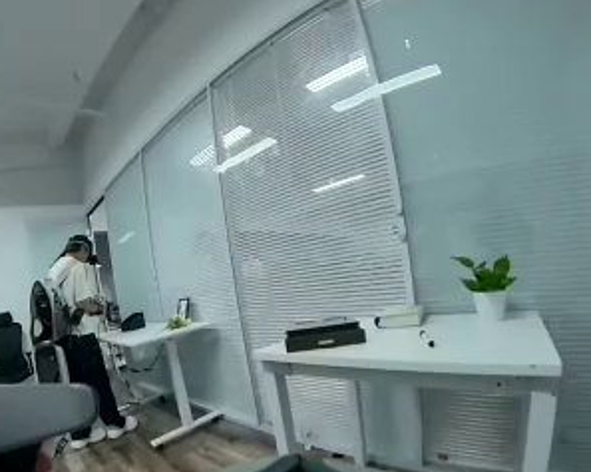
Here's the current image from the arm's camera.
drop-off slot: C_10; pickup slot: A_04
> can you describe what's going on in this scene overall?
it's an office-like room with a long glass partition, blinds and ceiling lights reflecting in the glass. two white tables stand along the partition, with a potted plant, a dark box-like object and a few other small things on them. someone in a light top and dark trousers is standing at the far table on the left.
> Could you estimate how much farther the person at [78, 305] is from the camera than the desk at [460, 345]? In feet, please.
Approximately 3.7 feet
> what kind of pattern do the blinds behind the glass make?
thin horizontal stripes
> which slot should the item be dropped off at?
it should be dropped off at slot C_10.
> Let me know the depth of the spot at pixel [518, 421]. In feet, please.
Approximately 2.8 feet
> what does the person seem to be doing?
standing and working at a table
